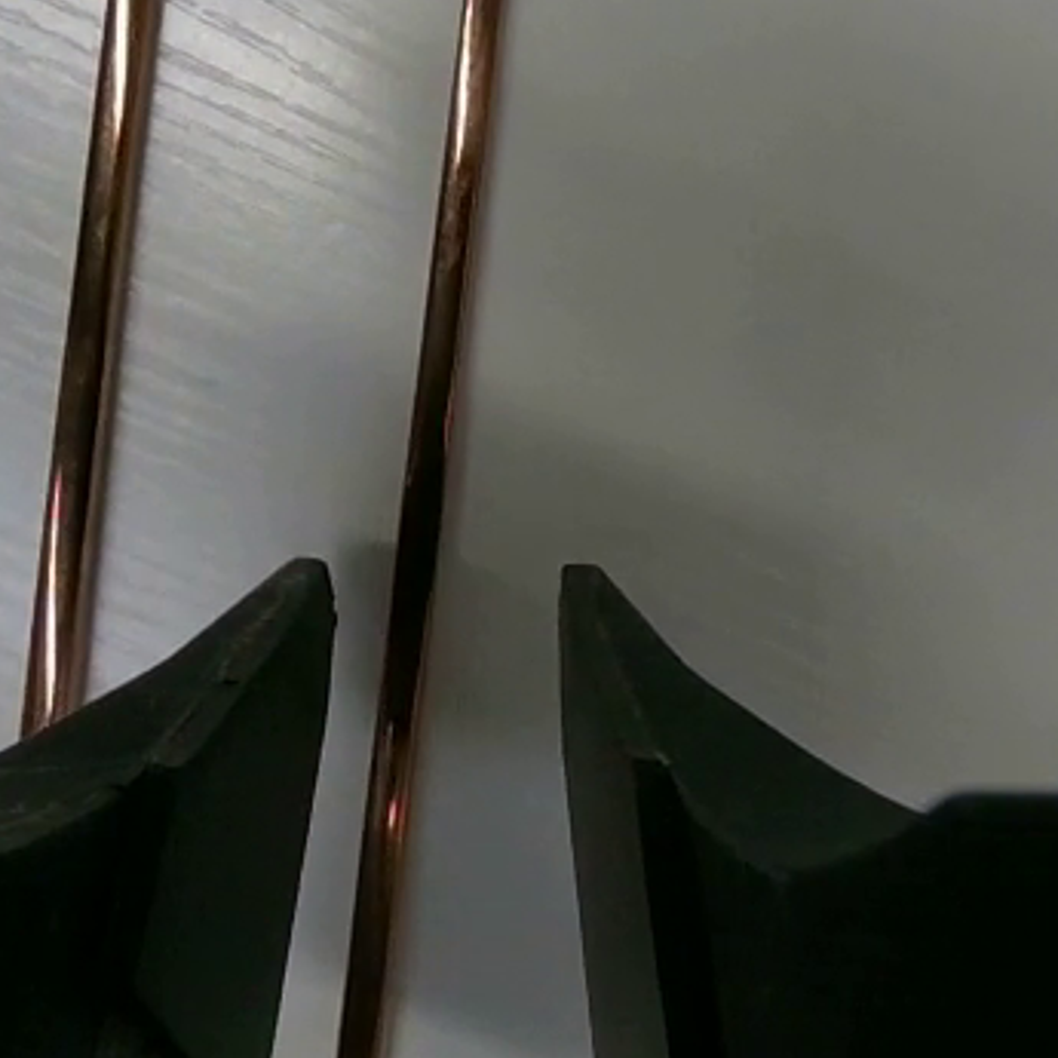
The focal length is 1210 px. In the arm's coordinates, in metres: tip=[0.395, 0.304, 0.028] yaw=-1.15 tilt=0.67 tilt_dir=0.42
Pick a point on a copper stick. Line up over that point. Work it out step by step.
Copper stick: at (421, 504)
Going straight down, the gripper lands at: (443, 569)
Error right in the picture ~ -0.003 m
Error up in the picture ~ 0.009 m
Picture right, in the arm's axes = (cos(yaw), sin(yaw)) = (cos(-1.15), sin(-1.15)) = (0.408, -0.913)
Picture up, in the arm's axes = (-sin(yaw), cos(yaw)) = (0.913, 0.408)
Move = error right * picture right + error up * picture up = -0.003 * (0.408, -0.913) + 0.009 * (0.913, 0.408) = (0.007, 0.006) m
Goal = tip + move = (0.395, 0.304) + (0.007, 0.006) = (0.402, 0.310) m
Length of the move = sqrt(0.007**2 + 0.006**2) = 0.009 m
Already lined up (within 0.02 m)? 0.009 < 0.02, so yes
